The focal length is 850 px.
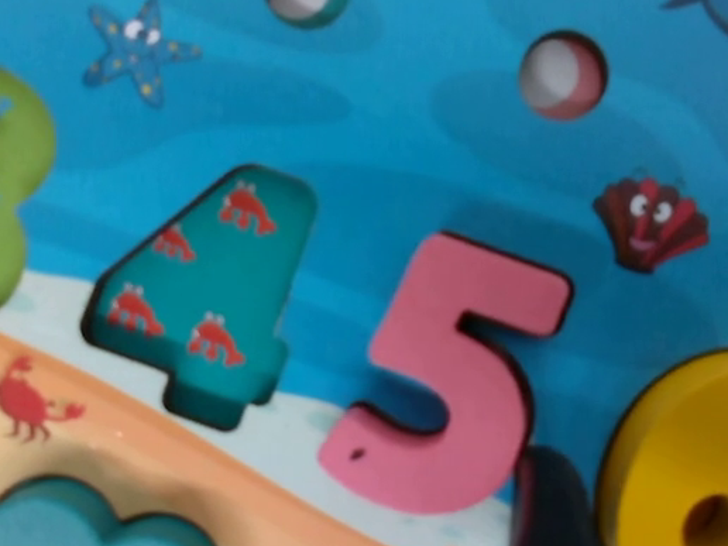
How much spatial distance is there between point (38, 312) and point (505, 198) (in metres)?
0.07

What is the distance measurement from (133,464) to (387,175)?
2.32 inches

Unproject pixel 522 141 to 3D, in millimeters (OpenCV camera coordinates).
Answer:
(24, -20, 128)

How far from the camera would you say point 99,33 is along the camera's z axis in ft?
0.43

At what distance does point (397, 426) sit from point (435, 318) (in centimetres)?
1.8

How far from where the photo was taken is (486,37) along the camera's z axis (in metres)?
0.13

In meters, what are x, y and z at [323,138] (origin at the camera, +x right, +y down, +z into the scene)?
(-0.006, -0.020, 0.129)

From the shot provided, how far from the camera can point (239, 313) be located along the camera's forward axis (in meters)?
0.13

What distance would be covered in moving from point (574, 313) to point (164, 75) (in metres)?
0.07

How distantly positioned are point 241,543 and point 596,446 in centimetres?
5.6

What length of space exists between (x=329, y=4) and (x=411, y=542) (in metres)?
0.08

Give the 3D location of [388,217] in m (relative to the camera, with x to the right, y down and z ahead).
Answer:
(0.004, -0.008, 0.129)

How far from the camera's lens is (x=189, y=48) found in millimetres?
129

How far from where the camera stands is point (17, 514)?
126mm

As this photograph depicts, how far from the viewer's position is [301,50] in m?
0.13

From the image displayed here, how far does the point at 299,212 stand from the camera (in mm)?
130

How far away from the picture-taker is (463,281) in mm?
125

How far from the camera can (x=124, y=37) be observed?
5.10 inches
